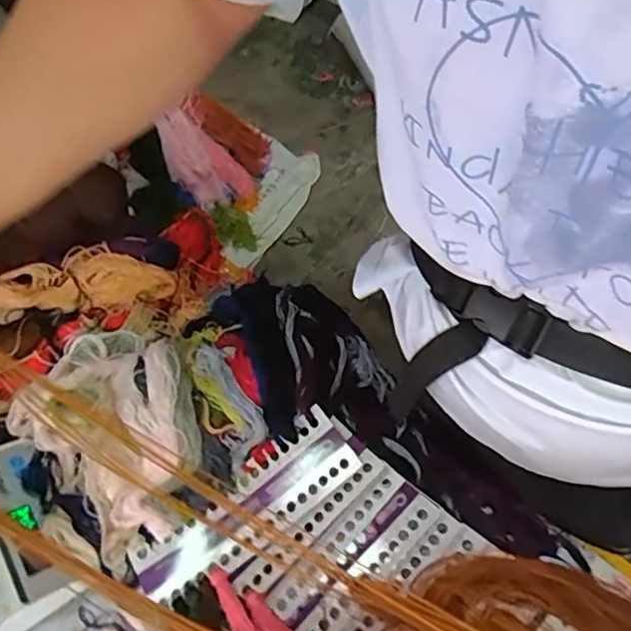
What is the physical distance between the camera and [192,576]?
590mm

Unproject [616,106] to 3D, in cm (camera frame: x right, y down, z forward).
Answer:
(9.9, -6.9, 19.0)

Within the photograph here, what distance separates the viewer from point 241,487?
63.3cm

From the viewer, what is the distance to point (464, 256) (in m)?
0.314

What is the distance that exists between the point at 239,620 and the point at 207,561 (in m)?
0.071

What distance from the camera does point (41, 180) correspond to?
371 millimetres

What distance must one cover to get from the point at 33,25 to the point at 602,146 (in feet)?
1.036

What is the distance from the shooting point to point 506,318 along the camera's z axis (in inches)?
13.13

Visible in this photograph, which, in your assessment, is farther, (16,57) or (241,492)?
(241,492)

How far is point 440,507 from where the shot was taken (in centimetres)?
58.2

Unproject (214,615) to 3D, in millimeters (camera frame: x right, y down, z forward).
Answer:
(-93, 278, 563)

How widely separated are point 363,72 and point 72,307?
1.398 meters

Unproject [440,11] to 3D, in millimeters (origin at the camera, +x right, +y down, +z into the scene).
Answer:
(46, -111, 216)

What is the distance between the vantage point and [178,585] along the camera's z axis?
587mm

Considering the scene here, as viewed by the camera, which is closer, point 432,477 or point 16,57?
point 16,57

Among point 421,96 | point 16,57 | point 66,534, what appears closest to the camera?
point 421,96

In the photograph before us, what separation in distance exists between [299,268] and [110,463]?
3.156ft

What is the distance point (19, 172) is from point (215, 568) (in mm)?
409

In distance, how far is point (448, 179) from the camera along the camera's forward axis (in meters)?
0.273

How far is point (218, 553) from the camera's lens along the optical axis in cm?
60.1

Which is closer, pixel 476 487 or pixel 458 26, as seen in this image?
pixel 458 26

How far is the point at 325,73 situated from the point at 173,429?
1.512 m

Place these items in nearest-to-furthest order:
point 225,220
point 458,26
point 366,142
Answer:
point 458,26
point 225,220
point 366,142
